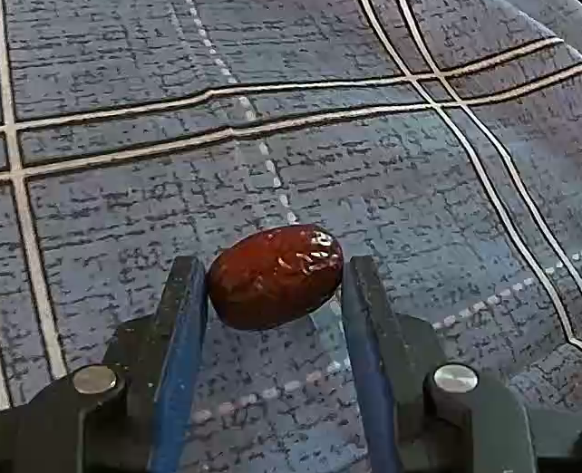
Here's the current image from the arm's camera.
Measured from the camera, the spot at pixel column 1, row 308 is 12 cm away.
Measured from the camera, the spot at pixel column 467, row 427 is 7 cm away.
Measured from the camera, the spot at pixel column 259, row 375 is 13 cm away.
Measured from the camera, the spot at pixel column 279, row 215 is 15 cm away.
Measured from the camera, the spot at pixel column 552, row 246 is 18 cm away.
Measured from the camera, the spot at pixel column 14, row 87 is 15 cm away.
